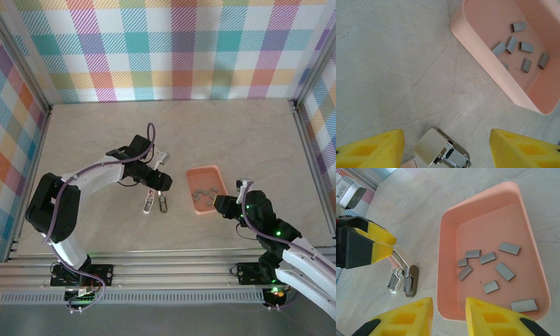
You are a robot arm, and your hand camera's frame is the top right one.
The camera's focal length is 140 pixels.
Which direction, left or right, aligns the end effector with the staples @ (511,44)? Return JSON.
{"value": "right"}
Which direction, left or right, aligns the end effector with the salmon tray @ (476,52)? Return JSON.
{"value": "right"}
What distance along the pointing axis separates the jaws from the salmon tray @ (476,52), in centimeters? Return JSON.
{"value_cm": 9.7}
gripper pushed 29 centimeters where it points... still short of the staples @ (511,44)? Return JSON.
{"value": false}
